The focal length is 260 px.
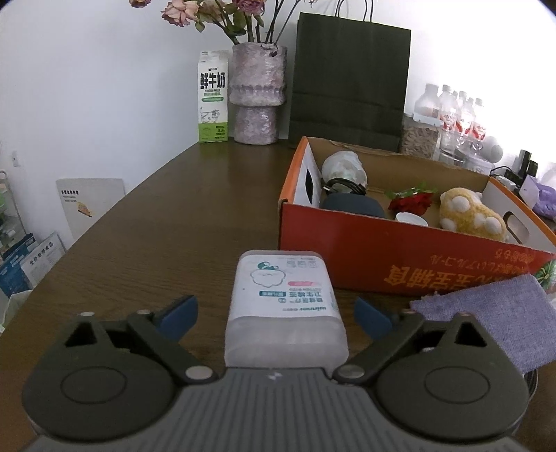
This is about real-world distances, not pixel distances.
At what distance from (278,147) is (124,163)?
22.15 inches

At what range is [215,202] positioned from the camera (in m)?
0.334

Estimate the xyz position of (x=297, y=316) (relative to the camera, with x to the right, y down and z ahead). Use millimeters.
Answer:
(11, 45, 132)

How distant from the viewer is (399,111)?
49.4 cm

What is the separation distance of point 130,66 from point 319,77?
1.900 ft

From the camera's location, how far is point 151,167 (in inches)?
30.11

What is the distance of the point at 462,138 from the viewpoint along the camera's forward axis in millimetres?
544

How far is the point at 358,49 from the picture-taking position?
441mm

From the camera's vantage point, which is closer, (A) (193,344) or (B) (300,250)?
(A) (193,344)

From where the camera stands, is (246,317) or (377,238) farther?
(377,238)

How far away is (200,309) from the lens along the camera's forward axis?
18.9cm

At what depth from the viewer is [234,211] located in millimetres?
315

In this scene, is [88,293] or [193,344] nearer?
[193,344]

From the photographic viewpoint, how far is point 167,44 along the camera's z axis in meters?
0.549

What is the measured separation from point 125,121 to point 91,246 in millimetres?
647

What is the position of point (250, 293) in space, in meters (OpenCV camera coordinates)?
(-0.015, 0.035, 0.147)

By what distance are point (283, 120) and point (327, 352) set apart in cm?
60.4

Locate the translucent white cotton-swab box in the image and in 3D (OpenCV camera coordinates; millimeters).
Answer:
(285,309), at (5, 42, 137)
